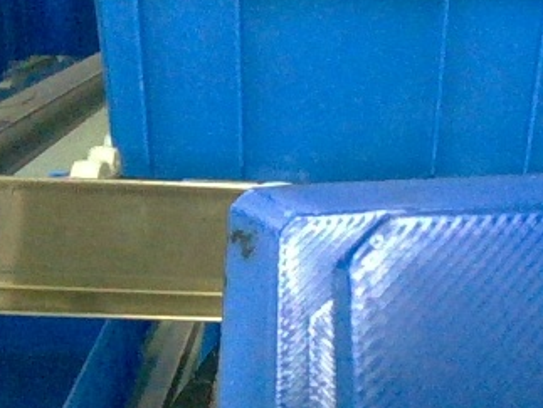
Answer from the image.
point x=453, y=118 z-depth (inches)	17.7
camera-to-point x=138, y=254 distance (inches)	17.4
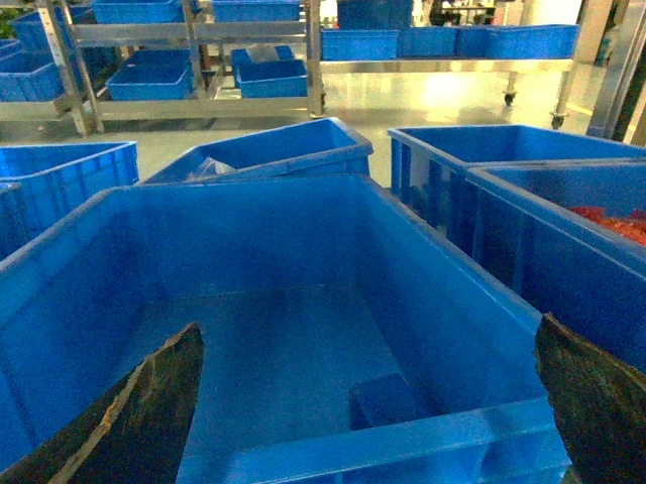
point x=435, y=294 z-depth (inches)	12.0
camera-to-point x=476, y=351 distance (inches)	9.9
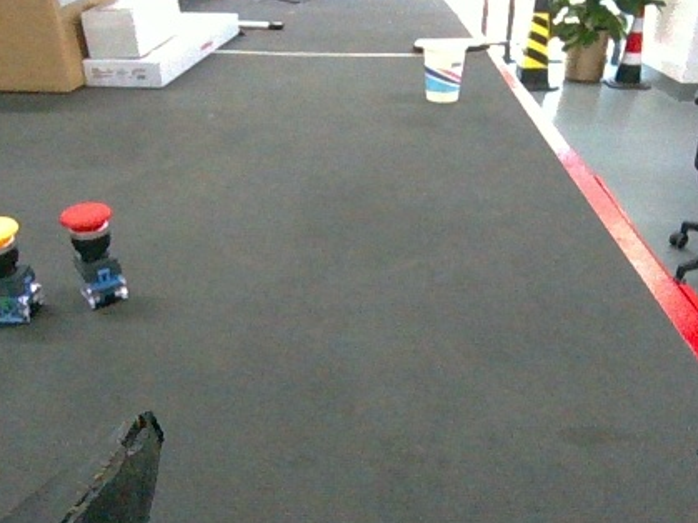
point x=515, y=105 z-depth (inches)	42.5
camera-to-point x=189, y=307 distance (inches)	21.5
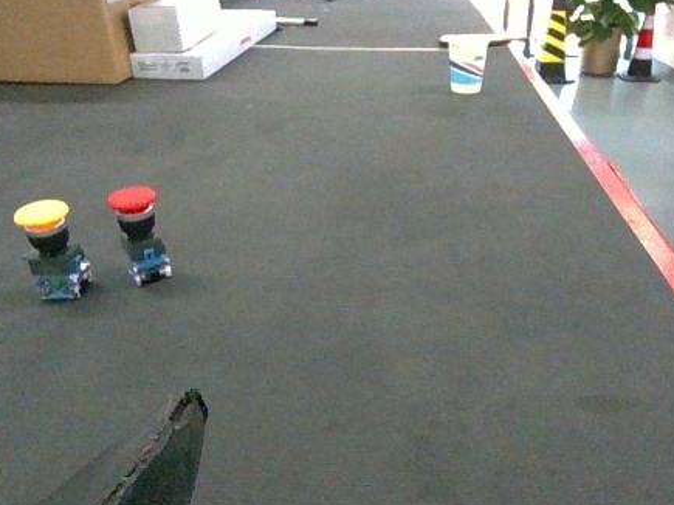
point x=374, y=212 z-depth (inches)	26.8
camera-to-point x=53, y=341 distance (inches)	19.2
